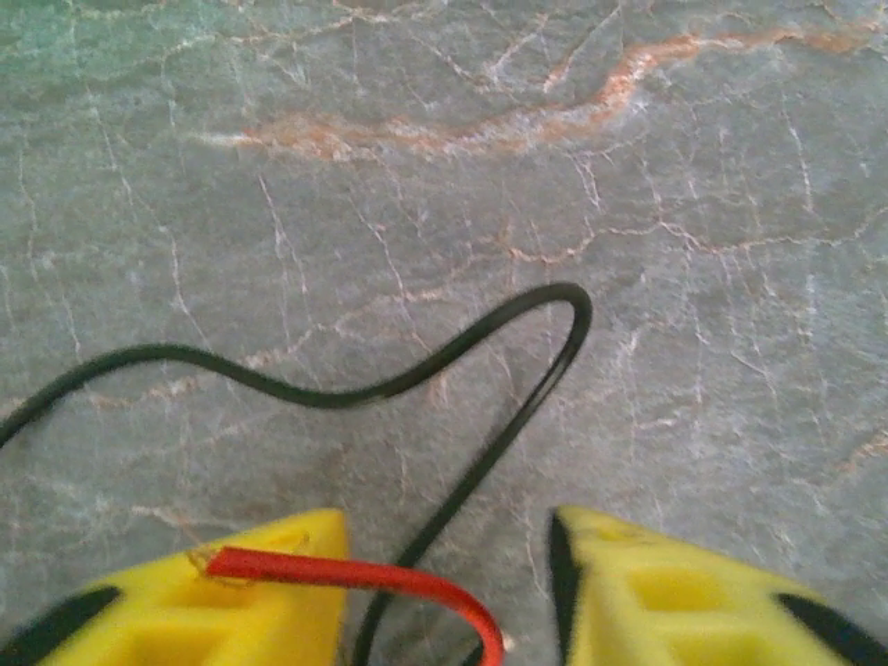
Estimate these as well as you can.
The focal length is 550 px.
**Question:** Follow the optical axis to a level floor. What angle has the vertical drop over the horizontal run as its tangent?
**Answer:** 80°

